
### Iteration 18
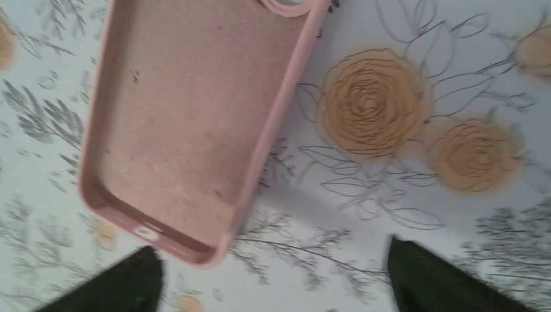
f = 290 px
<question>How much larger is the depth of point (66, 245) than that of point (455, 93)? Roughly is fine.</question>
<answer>53mm</answer>
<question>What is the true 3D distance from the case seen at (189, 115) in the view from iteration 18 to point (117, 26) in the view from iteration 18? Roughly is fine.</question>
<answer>45mm</answer>
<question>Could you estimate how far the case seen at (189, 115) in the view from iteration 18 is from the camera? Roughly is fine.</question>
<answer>122mm</answer>

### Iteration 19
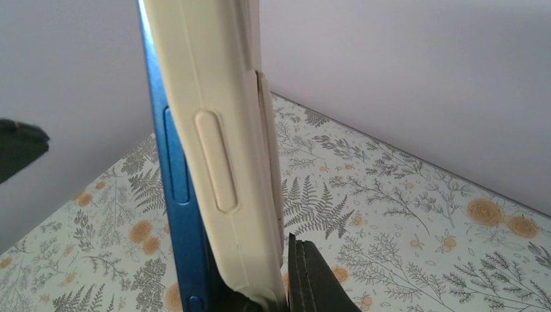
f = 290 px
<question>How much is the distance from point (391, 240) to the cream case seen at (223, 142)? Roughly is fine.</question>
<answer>398mm</answer>
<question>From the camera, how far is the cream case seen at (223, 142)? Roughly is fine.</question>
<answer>44mm</answer>
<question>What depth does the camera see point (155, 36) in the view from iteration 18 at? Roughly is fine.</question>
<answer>117mm</answer>
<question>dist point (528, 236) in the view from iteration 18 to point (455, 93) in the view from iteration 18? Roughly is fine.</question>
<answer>61mm</answer>
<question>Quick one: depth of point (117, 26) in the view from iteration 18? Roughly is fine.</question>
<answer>116mm</answer>
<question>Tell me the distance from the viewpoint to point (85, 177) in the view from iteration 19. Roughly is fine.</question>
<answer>653mm</answer>
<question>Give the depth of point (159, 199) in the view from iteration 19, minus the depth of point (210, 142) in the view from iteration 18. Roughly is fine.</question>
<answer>409mm</answer>
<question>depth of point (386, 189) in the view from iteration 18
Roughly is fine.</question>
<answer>113mm</answer>
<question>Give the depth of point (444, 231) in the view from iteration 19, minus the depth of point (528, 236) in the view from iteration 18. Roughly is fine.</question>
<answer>270mm</answer>
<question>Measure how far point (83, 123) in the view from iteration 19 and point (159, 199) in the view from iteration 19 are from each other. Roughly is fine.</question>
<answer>251mm</answer>
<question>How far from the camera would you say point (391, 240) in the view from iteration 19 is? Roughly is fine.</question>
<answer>388mm</answer>
